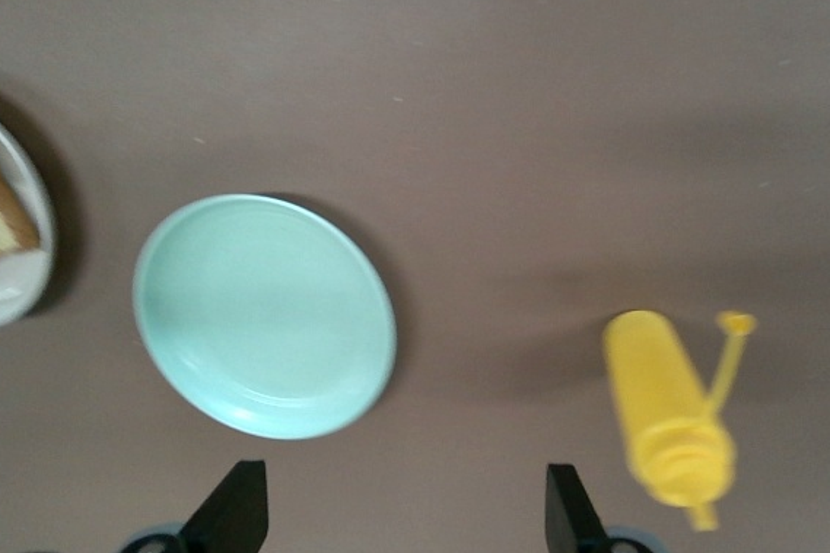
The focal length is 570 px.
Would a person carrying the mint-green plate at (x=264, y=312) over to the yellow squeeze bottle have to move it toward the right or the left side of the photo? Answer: right
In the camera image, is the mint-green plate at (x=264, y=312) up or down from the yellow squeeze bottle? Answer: up
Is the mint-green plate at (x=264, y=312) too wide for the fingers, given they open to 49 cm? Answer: No.
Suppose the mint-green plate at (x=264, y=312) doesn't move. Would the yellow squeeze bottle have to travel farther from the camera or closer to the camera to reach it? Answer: farther
